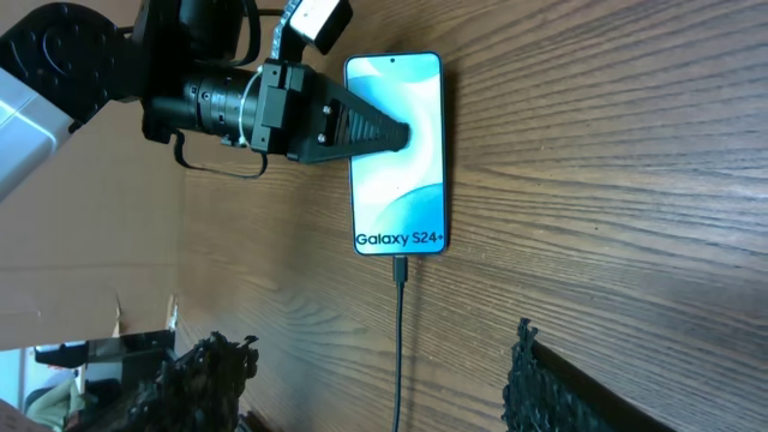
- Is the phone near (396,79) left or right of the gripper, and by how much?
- Probably 1.0 centimeters right.
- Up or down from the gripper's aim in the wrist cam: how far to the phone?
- I'd say 4.1 centimeters up.
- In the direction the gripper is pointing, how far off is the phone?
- Estimated 24.0 centimeters.
